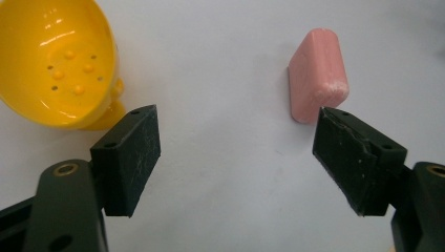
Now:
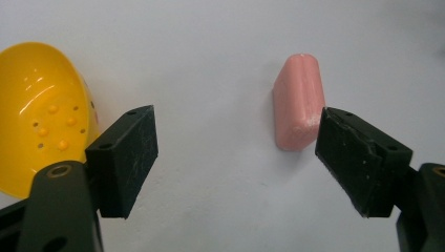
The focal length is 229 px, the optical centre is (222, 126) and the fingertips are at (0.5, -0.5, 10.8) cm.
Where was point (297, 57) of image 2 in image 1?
[318, 30]
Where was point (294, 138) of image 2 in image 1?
[314, 104]
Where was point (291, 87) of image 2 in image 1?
[313, 56]
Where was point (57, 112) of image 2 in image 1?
[74, 58]
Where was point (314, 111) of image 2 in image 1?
[336, 77]
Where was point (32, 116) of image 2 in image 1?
[47, 58]
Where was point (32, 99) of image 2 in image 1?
[49, 39]
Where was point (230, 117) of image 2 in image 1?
[246, 87]
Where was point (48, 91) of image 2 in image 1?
[66, 37]
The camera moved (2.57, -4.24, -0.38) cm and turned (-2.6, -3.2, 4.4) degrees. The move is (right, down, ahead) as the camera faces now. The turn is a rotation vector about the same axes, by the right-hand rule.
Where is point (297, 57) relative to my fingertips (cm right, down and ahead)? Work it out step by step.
Match in image 1: (318, 30)
Lens distortion: small
With the camera's turn undone = (318, 30) rotated by (2.6, 3.2, -4.4) degrees = (327, 7)
Shift in y = 7 − 57 = -50 px
Pixels from centre = 7 − 126 = -119 px
Depth = (focal length × move down − pixels from centre × move ahead) / shift = (229 × (-4.24) − (-119) × (-0.38)) / (-50) = (-970.96 − 45.22) / (-50) = -1016.18 / (-50) = 20.3 cm
Right of the camera = (x − centre x) × depth / focal length = (297 − 222) × 20.3 / 229 = 6.6 cm
Down from the camera = (y − centre y) × depth / focal length = (57 − 126) × 20.3 / 229 = -6.1 cm
From the fingertips = (right, down, depth) − fingertips = (6.6, -6.1, 20.3) − (0.5, -0.5, 10.8) = (6.1, -5.6, 9.5) cm
Is that point where the fingertips would close? no
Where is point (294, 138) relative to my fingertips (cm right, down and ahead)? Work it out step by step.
Match in image 1: (314, 104)
Lens distortion: small
With the camera's turn undone = (314, 104) rotated by (2.6, 3.2, -4.4) degrees = (327, 85)
Shift in y = 85 − 138 = -53 px
Pixels from centre = 85 − 126 = -41 px
Depth = (focal length × move down − pixels from centre × move ahead) / shift = (229 × (-4.24) − (-41) × (-0.38)) / (-53) = (-970.96 − 15.58) / (-53) = -986.54 / (-53) = 18.6 cm
Right of the camera = (x − centre x) × depth / focal length = (294 − 222) × 18.6 / 229 = 5.8 cm
Down from the camera = (y − centre y) × depth / focal length = (138 − 126) × 18.6 / 229 = 1.0 cm
From the fingertips = (right, down, depth) − fingertips = (5.8, 1.0, 18.6) − (0.5, -0.5, 10.8) = (5.3, 1.5, 7.8) cm
Is that point where the fingertips would close? no
